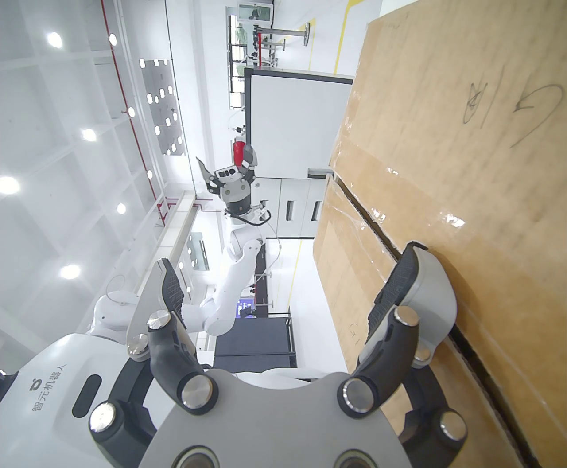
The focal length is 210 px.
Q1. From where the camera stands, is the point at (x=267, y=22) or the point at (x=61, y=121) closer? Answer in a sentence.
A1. It's the point at (x=61, y=121).

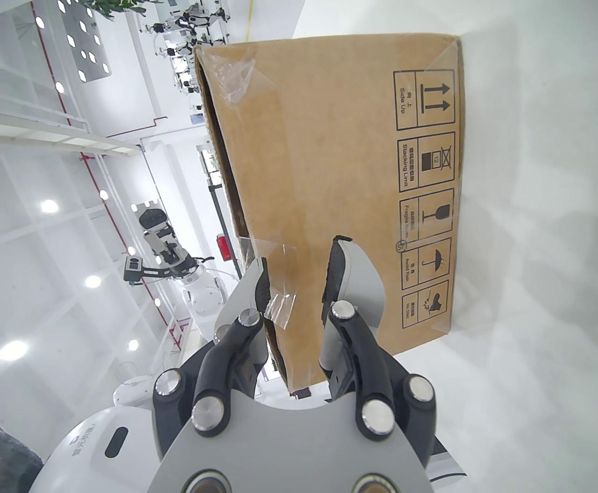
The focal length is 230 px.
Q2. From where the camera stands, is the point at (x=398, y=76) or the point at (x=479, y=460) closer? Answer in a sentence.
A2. It's the point at (x=398, y=76).

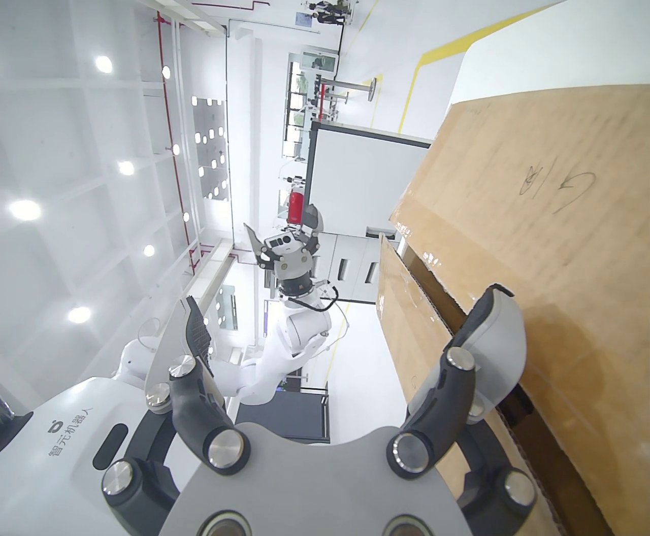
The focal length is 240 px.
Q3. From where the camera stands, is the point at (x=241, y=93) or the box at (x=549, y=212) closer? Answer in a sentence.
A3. It's the box at (x=549, y=212).

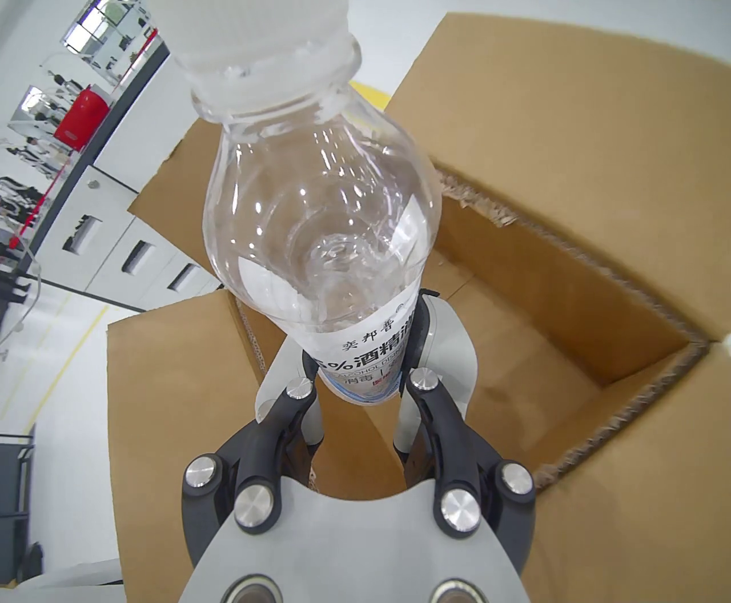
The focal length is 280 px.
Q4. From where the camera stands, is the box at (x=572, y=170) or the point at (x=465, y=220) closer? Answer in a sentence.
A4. It's the box at (x=572, y=170).

